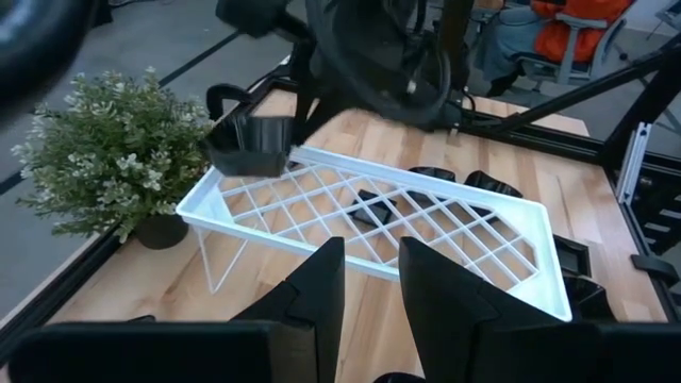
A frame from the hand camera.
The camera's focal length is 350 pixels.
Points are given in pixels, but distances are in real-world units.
Operator: need distance point (143,116) to point (386,287)
Robot: 344 mm.
Operator: Which of these two is further from the camera: point (143,116), point (386,287)?
Robot: Point (386,287).
Operator: Is point (187,104) located more distant from the camera compared to point (206,51)? True or false?
Robot: False.
